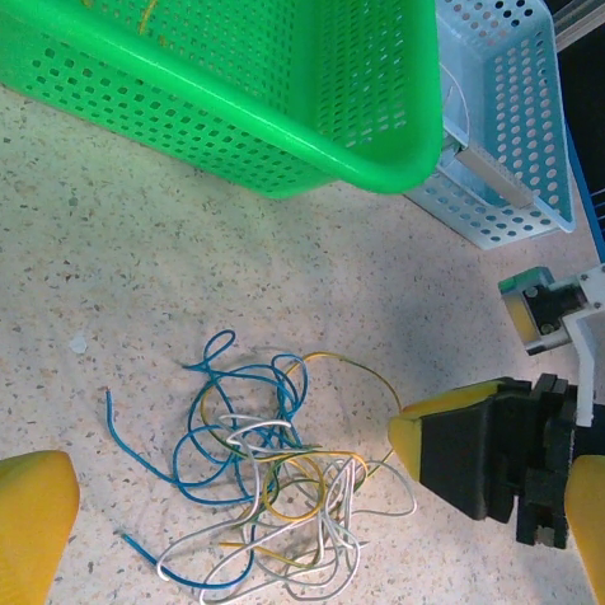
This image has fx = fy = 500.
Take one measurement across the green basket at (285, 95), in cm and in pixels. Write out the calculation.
Physical span ≈ 21.8 cm
Opposite edges: (31, 95), (439, 95)
Apparent span = 439 − 31 = 408 px
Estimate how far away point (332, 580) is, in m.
0.27
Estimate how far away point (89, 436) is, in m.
0.22
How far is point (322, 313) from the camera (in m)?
0.32
